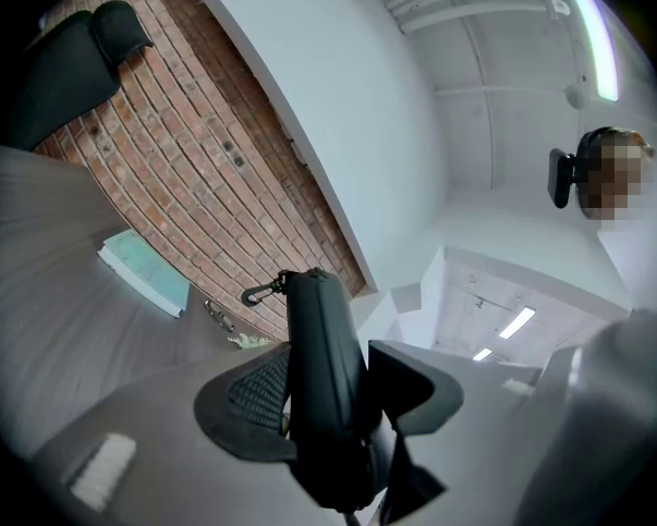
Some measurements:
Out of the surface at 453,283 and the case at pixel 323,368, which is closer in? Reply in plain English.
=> In the depth comparison of the surface at 453,283 and the case at pixel 323,368, the closer one is the case at pixel 323,368.
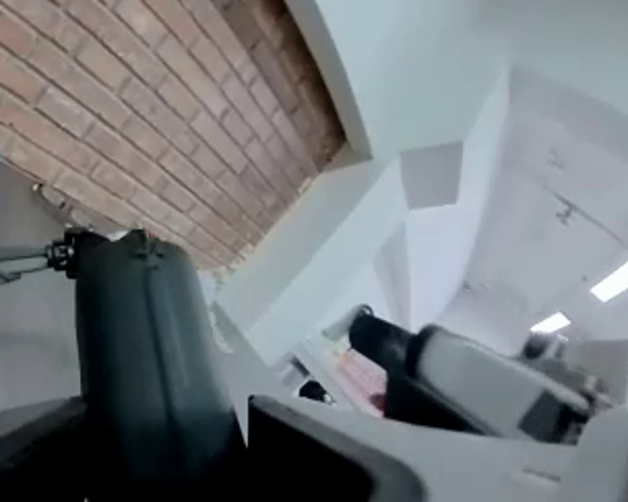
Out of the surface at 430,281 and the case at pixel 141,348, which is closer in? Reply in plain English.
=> In the depth comparison of the surface at 430,281 and the case at pixel 141,348, the closer one is the case at pixel 141,348.
